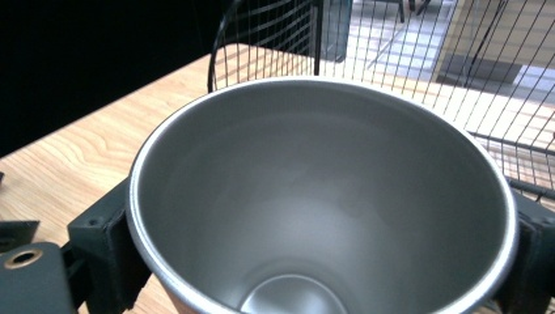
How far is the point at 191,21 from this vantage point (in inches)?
50.53

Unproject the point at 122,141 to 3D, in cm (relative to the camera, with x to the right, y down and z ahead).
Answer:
(-18.2, -1.7, 33.3)

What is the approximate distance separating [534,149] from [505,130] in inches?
1.85

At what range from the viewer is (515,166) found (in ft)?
0.932

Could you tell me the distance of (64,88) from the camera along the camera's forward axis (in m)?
0.927

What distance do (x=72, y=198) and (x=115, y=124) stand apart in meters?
0.125

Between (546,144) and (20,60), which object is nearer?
(546,144)

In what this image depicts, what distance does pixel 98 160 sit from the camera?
308 millimetres

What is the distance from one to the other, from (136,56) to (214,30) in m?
0.431

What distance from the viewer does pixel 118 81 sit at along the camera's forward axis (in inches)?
42.72

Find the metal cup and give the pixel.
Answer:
(321,196)

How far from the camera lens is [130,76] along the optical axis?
1.119m

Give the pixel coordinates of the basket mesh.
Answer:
(419, 59)

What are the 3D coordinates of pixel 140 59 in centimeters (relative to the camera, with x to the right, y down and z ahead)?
(-54.7, -39.1, 113.7)

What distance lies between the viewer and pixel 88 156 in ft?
1.030

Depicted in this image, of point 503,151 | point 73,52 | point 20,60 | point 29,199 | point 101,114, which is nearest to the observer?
point 29,199

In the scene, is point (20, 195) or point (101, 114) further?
point (101, 114)

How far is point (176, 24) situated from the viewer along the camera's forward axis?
122.5cm

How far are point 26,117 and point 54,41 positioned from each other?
246 mm
